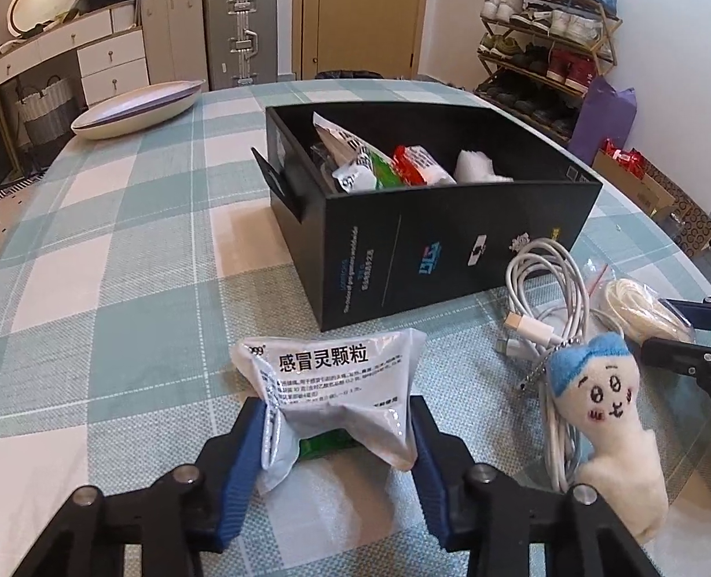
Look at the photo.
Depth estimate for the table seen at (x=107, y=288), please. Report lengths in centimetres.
roughly 18 cm

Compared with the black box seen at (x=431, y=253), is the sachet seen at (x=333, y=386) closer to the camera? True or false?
true

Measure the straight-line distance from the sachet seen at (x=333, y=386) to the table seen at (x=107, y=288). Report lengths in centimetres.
roughly 15 cm

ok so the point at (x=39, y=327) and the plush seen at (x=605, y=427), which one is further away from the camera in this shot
the point at (x=39, y=327)

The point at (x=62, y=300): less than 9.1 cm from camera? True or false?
false

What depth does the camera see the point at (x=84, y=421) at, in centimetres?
roughly 12 cm

